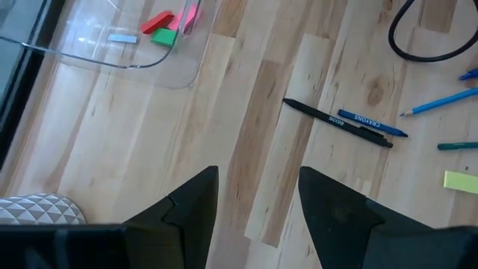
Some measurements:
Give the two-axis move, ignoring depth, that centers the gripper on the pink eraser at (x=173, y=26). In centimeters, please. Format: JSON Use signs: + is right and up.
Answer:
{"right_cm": -10.5, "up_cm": 8.5}
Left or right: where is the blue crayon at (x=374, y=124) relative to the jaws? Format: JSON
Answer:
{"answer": "right"}
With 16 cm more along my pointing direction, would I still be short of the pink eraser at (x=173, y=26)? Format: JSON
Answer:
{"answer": true}
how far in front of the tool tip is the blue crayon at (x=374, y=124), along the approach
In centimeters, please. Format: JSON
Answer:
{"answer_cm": 18.7}
